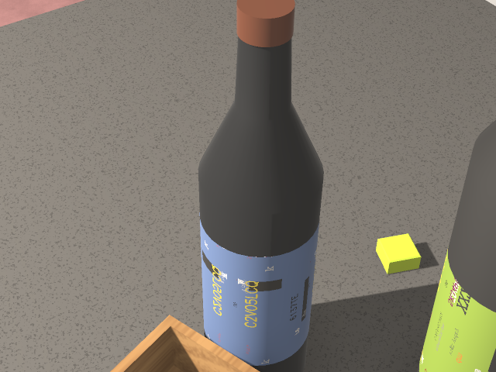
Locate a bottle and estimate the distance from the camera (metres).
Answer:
(260, 204), 0.485 metres

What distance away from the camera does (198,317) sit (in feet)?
2.189

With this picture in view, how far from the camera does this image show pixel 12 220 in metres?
0.743

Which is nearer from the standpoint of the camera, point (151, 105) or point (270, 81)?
point (270, 81)

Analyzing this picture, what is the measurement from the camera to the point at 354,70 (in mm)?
916

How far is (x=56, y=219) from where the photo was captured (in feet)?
2.442

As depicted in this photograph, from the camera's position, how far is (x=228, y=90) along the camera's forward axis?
2.908ft

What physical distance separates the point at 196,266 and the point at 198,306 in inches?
1.68

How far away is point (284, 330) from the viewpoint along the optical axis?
567 mm

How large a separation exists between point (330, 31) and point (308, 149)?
19.89 inches

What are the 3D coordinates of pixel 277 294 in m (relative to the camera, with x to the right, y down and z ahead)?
(0.019, 0.069, 0.538)

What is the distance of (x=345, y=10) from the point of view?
3.296 feet

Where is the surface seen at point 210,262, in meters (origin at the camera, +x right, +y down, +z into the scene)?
(-0.024, 0.048, 0.539)

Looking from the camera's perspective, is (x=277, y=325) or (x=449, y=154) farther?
(x=449, y=154)

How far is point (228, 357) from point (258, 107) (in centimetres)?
19.8

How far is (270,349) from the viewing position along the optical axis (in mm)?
576

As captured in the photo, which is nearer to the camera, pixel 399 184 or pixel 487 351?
pixel 487 351

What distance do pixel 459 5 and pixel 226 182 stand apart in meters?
0.629
